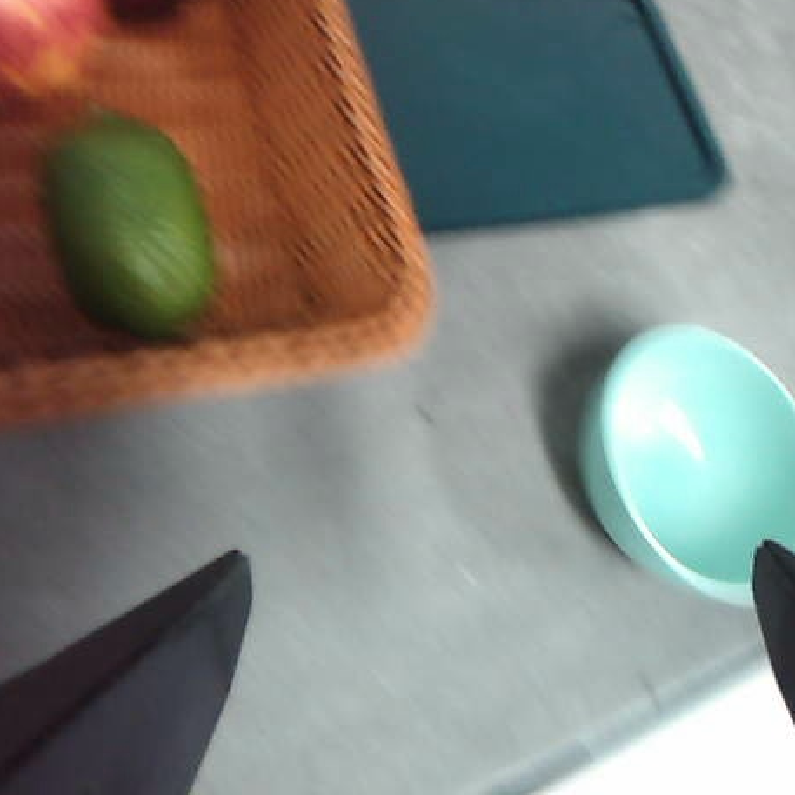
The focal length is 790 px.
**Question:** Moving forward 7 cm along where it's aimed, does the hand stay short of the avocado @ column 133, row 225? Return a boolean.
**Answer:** True

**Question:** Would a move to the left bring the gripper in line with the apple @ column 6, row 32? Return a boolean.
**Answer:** True

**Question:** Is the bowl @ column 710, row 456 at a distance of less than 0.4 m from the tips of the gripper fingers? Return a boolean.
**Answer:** True

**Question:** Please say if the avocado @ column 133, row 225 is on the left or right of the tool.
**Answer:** left

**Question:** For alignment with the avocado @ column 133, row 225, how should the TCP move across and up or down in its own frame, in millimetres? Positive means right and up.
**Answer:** (-125, 26)

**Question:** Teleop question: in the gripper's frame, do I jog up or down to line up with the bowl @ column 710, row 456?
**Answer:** down

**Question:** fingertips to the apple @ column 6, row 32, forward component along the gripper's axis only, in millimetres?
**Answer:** 185

